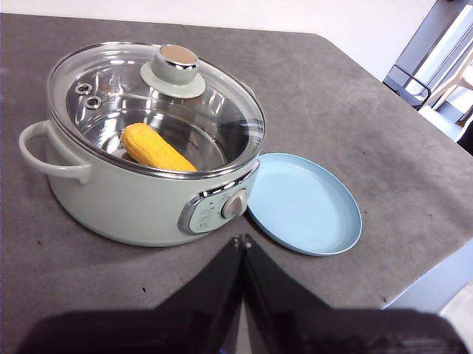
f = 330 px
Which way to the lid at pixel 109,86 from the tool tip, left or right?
left
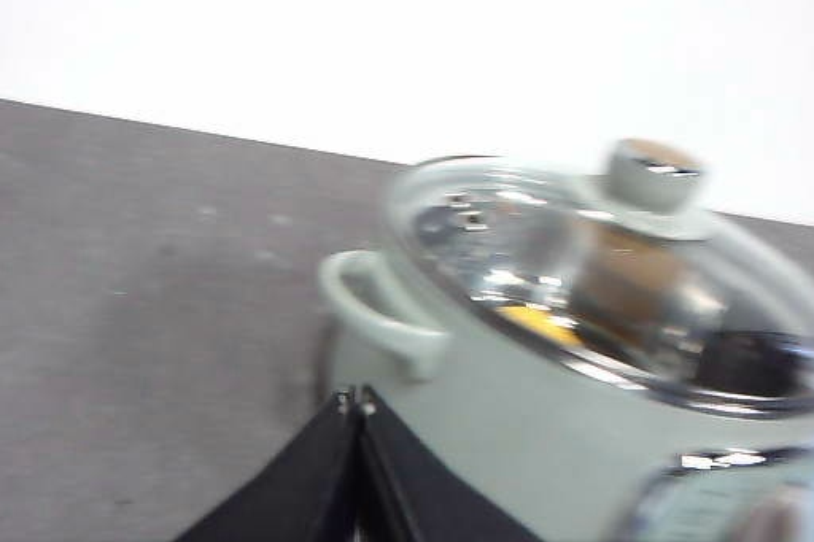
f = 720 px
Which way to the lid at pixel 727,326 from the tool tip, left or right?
right
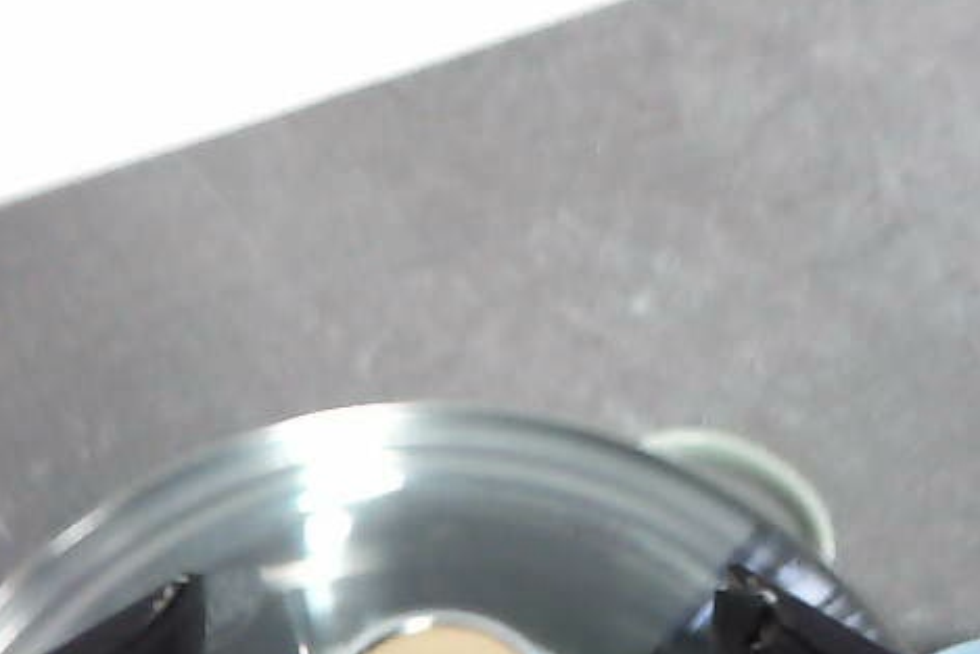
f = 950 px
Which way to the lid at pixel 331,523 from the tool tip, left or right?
left
